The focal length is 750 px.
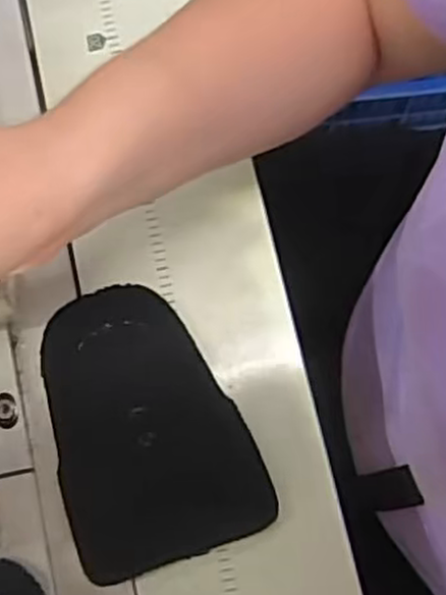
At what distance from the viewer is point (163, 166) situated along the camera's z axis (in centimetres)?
29.1

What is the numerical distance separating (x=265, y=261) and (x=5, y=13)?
0.734ft

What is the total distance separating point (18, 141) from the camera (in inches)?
9.39

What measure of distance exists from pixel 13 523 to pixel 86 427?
6.0 centimetres

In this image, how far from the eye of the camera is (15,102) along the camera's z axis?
40.6cm

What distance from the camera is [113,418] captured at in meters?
0.398

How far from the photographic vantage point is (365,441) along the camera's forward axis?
485 mm

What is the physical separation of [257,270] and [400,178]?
156mm

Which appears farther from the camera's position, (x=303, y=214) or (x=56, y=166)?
(x=303, y=214)

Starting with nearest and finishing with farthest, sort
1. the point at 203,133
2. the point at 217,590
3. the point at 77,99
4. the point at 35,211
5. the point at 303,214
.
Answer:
the point at 35,211
the point at 77,99
the point at 203,133
the point at 217,590
the point at 303,214

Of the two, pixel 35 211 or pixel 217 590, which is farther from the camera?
pixel 217 590

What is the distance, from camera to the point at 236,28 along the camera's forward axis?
0.305 metres

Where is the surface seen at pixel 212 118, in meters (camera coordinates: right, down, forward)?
(-0.004, -0.073, 0.305)

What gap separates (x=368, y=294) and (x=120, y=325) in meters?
0.183

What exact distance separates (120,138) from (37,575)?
0.773 ft

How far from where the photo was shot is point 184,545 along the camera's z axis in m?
0.385

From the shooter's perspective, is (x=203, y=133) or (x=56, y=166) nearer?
(x=56, y=166)

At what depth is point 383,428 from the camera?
18.33 inches

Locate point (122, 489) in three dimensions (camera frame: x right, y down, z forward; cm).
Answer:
(-5.2, 10.0, 38.8)

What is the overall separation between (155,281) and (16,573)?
0.168 m

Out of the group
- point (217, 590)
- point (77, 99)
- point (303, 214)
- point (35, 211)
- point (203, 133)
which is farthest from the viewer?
point (303, 214)

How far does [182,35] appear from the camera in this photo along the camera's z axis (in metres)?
0.299

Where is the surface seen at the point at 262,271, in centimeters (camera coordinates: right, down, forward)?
(2.2, -1.5, 42.3)
